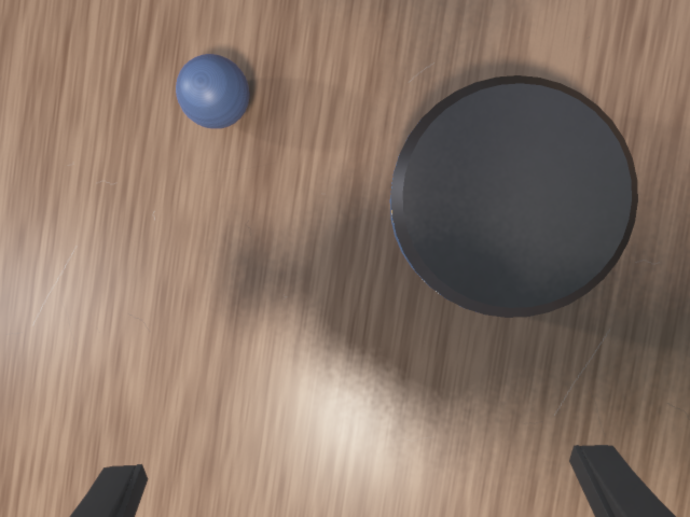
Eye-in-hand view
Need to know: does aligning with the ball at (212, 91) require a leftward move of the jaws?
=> yes
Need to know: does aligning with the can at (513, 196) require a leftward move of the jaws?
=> no
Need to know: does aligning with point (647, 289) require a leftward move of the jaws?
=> no
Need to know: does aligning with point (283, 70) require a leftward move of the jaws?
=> yes
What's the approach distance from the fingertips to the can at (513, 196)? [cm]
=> ~8.8 cm
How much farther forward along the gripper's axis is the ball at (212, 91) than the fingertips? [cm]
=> ~12.4 cm
